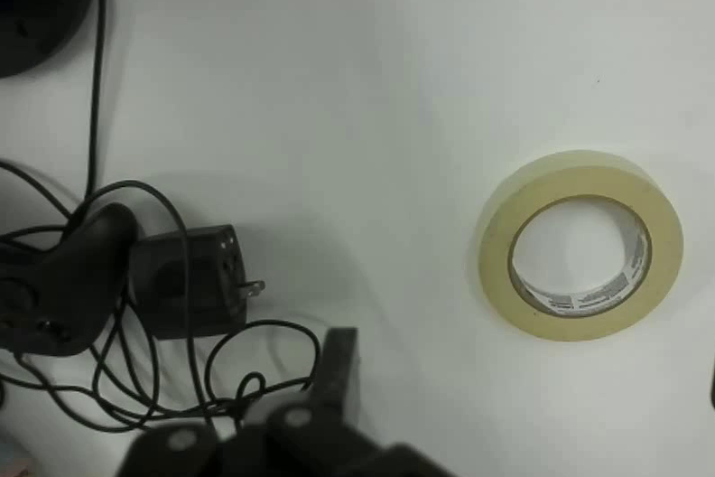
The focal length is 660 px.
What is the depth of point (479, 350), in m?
0.449
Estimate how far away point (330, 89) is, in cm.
36.3
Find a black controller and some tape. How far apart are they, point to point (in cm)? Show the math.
Black controller: pixel (28, 300), depth ≈ 38.3 cm
Tape: pixel (581, 173), depth ≈ 36.2 cm
Gap in the image plane ≈ 32.2 cm
Depth gap = 38.3 - 36.2 = 2.1 cm
Total distance = sqrt(gap in the image plane^2 + depth gap^2) = sqrt(32.2^2 + 2.1^2) = 32.3 cm
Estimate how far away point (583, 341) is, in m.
0.442
